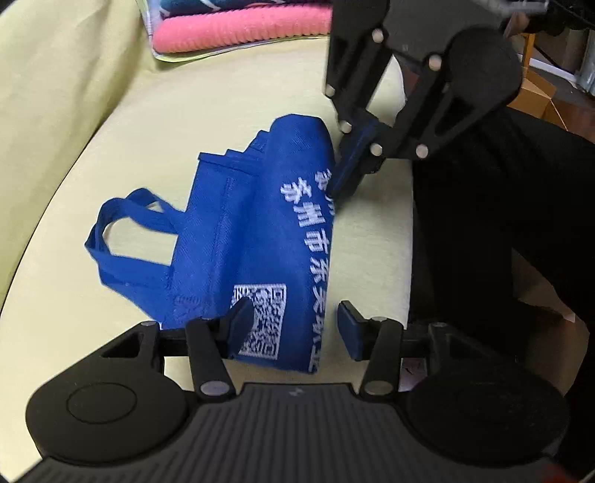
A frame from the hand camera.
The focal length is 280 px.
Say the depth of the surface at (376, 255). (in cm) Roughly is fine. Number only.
21
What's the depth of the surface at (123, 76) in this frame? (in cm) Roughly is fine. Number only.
44
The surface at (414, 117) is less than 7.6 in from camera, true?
Yes.
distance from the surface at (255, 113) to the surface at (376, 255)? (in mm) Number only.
243
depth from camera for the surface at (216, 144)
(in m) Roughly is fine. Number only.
0.31
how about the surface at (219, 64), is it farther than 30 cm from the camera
Yes.
